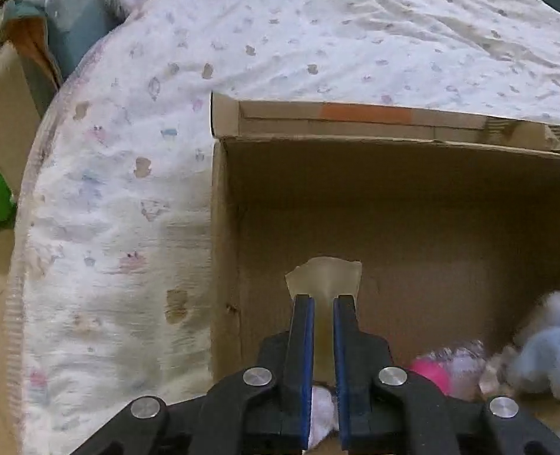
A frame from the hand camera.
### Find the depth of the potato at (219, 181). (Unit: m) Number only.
Not in frame.

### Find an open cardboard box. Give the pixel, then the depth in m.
(404, 186), 0.241 m

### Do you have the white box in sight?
No.

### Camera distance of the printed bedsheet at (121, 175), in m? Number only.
0.340

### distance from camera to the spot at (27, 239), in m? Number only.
0.278

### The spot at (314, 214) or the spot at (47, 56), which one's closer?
spot at (314, 214)

